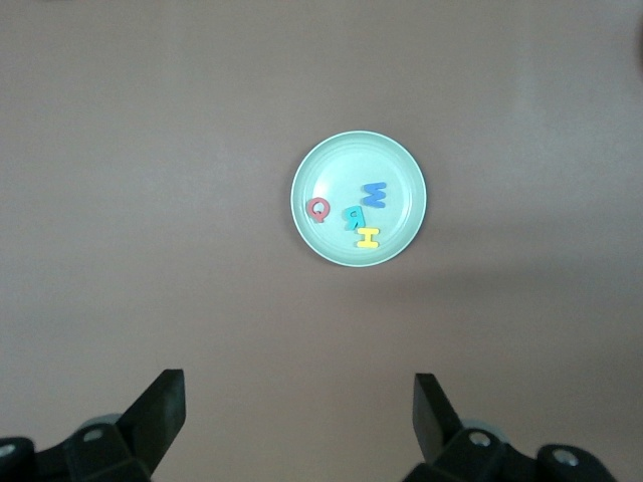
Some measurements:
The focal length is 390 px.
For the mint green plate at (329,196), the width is 0.20 metres.
